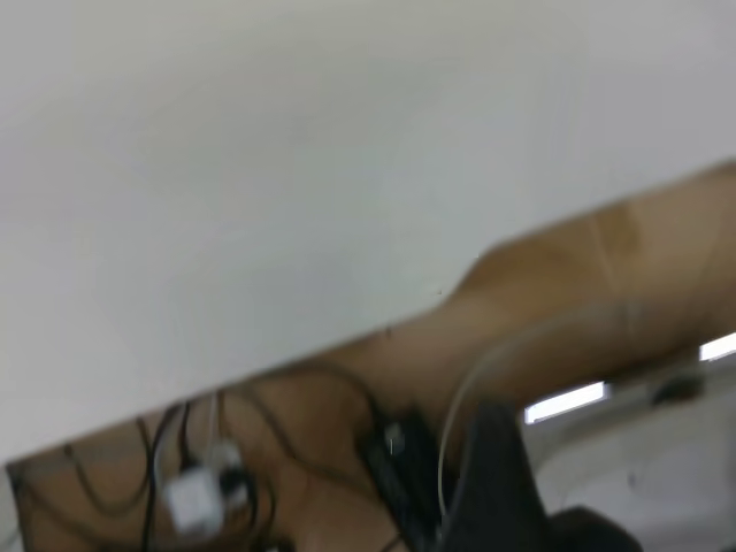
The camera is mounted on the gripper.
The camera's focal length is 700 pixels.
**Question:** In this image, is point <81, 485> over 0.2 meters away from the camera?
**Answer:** Yes.

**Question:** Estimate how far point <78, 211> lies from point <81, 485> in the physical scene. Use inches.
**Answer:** 6.8 inches.

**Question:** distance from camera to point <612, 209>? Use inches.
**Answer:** 17.9 inches.

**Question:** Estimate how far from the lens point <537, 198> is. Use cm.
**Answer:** 44.6 centimeters.

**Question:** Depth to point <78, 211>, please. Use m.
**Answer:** 0.445 meters.

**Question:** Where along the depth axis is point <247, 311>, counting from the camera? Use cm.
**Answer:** 44.1 centimeters.

